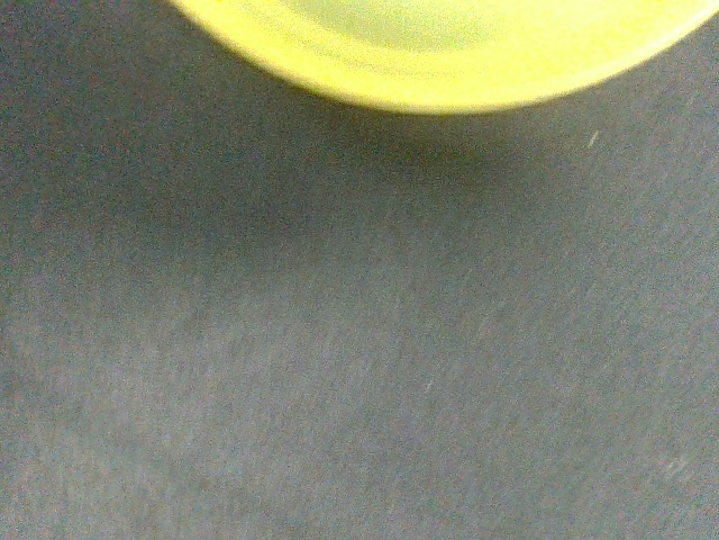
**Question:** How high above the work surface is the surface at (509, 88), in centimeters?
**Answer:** 1.7

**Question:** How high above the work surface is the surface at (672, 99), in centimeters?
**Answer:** 0.0

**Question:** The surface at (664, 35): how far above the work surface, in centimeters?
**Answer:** 2.0

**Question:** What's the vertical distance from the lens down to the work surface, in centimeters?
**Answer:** 17.4

